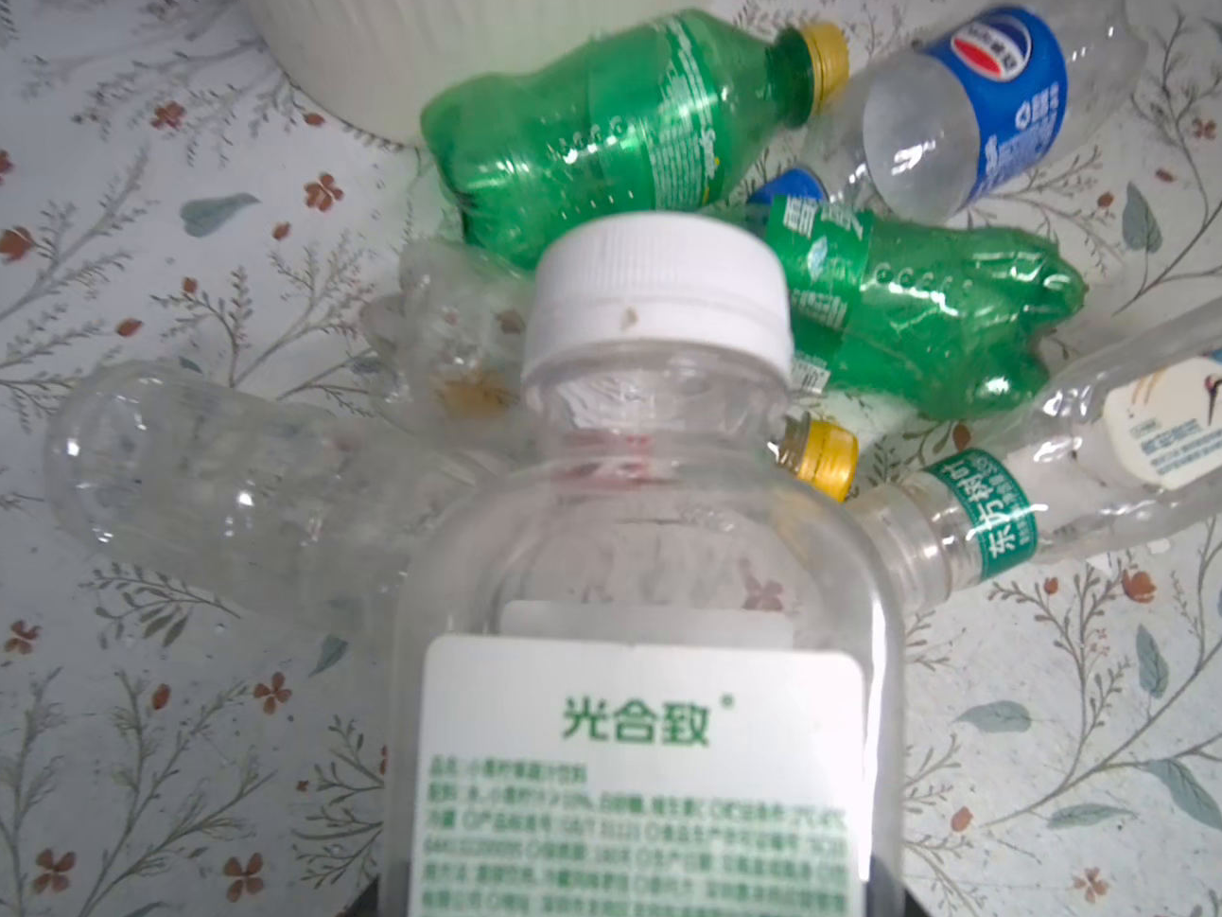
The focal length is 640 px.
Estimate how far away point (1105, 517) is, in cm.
18.8
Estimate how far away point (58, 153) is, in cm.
27.4
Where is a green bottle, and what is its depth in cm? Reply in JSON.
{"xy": [641, 123], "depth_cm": 21.6}
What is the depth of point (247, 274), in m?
0.262
